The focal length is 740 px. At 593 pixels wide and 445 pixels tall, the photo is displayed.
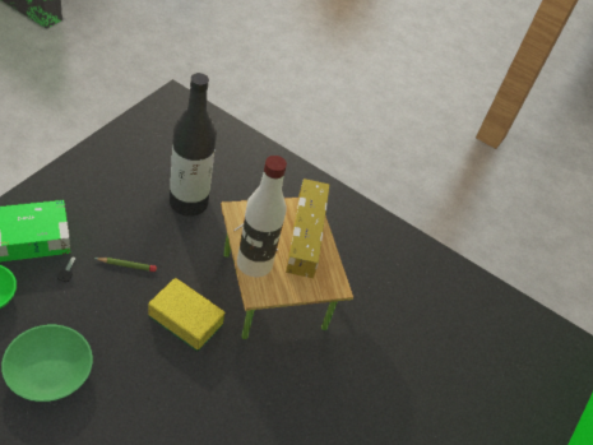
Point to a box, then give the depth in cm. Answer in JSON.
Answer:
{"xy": [307, 228], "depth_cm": 121.5}

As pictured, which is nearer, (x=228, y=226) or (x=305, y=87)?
(x=228, y=226)

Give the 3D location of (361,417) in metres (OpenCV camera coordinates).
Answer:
(0.106, 0.318, 1.193)

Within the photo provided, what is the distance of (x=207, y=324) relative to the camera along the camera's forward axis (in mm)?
1209

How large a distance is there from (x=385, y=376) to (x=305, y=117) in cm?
164.3

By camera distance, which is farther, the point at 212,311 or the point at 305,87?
the point at 305,87

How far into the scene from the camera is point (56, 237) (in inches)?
49.80

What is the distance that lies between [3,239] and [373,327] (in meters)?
0.662

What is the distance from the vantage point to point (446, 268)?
1.434 metres

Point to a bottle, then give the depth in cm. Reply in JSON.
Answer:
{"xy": [263, 221], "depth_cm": 108.2}

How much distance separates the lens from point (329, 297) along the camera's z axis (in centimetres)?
118.5

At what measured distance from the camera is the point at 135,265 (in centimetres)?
129.9

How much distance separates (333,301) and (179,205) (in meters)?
0.381

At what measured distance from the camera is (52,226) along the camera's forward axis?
1.280 meters

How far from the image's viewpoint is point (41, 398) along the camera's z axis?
1.097 m

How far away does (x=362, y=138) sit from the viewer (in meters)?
2.735

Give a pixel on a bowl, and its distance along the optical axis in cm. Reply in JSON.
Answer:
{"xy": [46, 362], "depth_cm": 115.3}

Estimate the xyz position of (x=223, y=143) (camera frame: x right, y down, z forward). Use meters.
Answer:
(-0.154, -0.167, 1.554)

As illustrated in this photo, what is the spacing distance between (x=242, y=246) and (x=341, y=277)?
17.9cm
